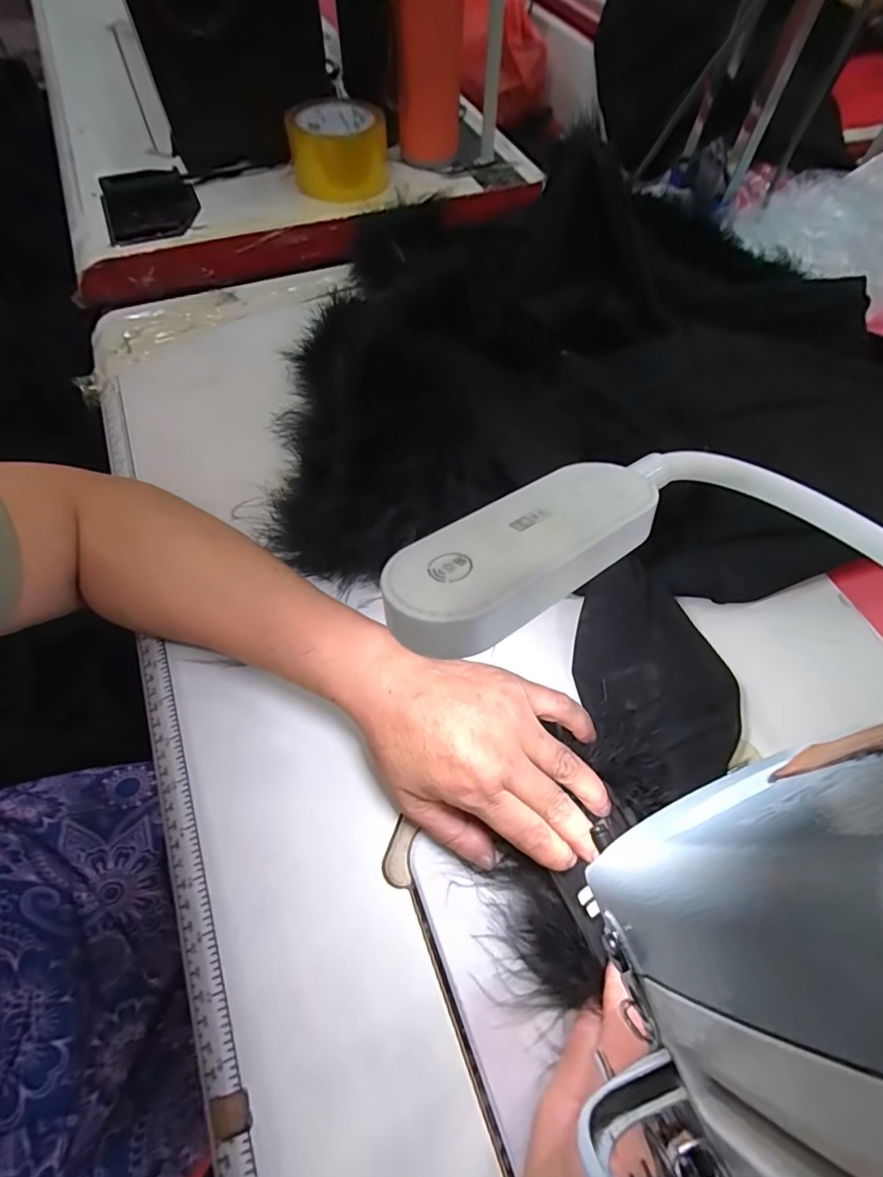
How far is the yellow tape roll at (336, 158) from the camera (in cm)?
55.2
